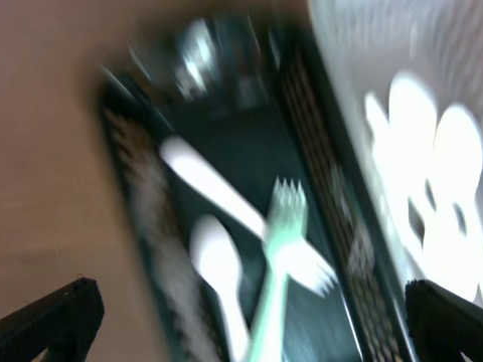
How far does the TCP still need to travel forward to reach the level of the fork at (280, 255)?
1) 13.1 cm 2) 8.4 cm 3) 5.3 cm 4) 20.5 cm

1

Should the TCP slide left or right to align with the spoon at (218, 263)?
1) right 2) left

2

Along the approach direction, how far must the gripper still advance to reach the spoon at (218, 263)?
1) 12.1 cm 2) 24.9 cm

1

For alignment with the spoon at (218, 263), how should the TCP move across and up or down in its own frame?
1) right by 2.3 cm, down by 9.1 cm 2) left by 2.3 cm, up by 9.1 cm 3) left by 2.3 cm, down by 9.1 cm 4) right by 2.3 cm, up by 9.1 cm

3

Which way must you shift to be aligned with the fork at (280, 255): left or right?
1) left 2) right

2

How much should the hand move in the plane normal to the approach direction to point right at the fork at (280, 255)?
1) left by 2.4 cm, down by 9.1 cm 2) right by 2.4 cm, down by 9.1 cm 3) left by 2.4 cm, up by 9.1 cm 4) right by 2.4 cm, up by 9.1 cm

2

